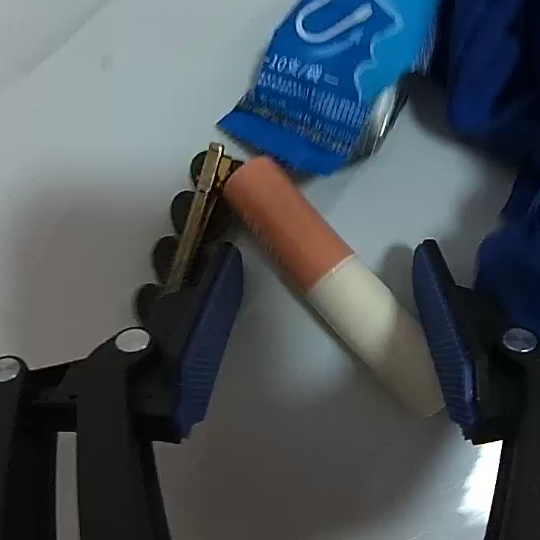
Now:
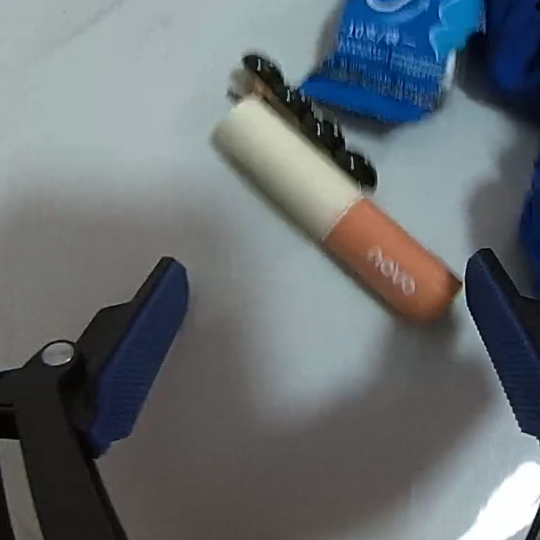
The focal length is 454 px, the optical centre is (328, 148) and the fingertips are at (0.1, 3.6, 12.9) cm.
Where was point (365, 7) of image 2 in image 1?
[294, 36]
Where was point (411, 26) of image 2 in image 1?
[336, 62]
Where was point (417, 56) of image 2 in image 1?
[338, 96]
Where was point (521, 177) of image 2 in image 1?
[481, 230]
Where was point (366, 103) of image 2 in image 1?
[282, 145]
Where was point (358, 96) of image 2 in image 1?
[276, 136]
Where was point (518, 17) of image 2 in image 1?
[481, 45]
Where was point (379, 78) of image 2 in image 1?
[298, 118]
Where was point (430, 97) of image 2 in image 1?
[348, 144]
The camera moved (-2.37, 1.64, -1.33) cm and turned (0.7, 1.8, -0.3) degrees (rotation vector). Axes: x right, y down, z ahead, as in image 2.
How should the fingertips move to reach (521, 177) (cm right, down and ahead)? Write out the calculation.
In image 1: (481, 230)
Lens distortion: noticeable, but triangulation still works here
With the camera's turn undone = (481, 230) rotated by (-0.7, -1.8, 0.3) degrees = (465, 236)
Shift in y = 236 − 177 = 59 px
Pixels from centre = 236 − 148 = 88 px
Depth = (focal length × move down − pixels from centre × move ahead) ÷ shift = (454 × 1.64 − 88 × (-1.33)) ÷ 59 = (744.56 − (-117.04)) ÷ 59 = 861.6 ÷ 59 = 14.6 cm
Right of the camera ≈ 6.6 cm
Down from the camera ≈ 1.0 cm
From the fingertips = (right, down, depth) − fingertips = (6.6, 1.0, 14.6) − (0.1, 3.6, 12.9) = (6.5, -2.6, 1.7) cm
Between the fingers? no
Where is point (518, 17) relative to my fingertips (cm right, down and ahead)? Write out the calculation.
In image 1: (481, 45)
Lens distortion: too large to triangulate
Depth by eye ≈ 13.6 cm
Right of the camera ≈ 6.3 cm
Down from the camera ≈ -4.3 cm
From the fingertips = (right, down, depth) − fingertips = (6.3, -4.3, 13.6) − (0.1, 3.6, 12.9) = (6.2, -7.9, 0.7) cm
Between the fingers? no
